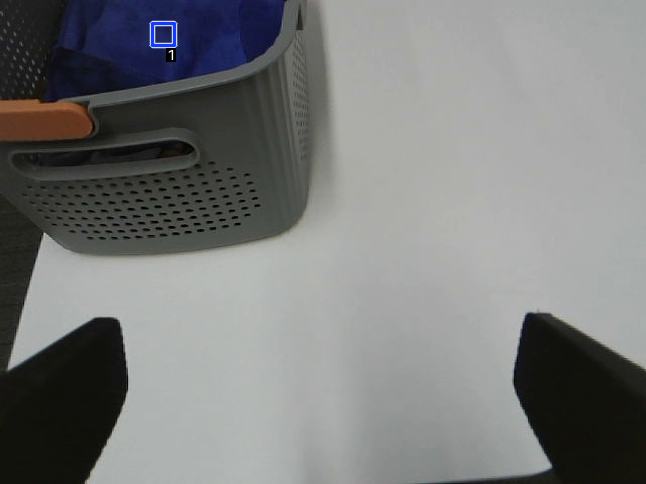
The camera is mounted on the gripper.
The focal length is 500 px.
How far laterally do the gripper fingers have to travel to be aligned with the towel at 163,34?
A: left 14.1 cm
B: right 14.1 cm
A
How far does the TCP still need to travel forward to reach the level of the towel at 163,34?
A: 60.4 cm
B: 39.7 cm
B
